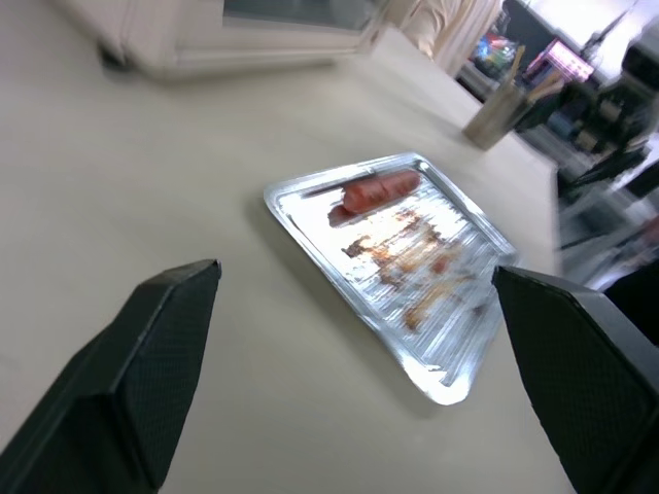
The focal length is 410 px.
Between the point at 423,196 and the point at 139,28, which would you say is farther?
the point at 423,196

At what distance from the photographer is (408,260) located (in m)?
0.274

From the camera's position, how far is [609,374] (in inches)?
2.50

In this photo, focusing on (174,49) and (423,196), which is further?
(423,196)

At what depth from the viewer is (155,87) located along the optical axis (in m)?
0.244

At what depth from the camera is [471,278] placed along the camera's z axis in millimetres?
300

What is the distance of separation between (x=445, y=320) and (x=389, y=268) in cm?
4.7

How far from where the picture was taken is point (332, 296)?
0.685ft

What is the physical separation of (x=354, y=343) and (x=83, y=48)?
227mm

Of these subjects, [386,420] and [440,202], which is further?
[440,202]

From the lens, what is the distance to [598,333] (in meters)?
0.066

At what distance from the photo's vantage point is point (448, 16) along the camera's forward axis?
961 mm

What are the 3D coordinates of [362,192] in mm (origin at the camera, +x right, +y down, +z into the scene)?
(23, -38, 279)

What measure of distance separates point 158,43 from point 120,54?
0.036m

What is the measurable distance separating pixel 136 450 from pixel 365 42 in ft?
1.705

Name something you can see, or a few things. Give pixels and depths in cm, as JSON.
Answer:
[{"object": "tray", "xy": [396, 253], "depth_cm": 27.2}]

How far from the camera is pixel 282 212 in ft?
0.751

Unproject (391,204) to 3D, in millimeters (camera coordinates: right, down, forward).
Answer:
(48, -34, 312)
